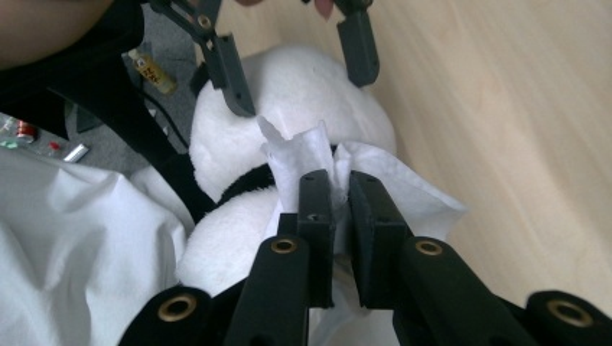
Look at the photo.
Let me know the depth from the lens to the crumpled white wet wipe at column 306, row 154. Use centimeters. About 11.2 cm.
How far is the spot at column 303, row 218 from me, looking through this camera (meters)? About 0.075 m.
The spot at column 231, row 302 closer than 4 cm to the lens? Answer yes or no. no
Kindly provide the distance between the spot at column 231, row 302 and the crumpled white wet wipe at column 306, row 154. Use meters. 0.061 m or so.
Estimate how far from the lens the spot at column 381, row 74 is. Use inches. About 11.3 in.
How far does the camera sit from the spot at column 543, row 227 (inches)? It's roughly 8.5 in from the lens.
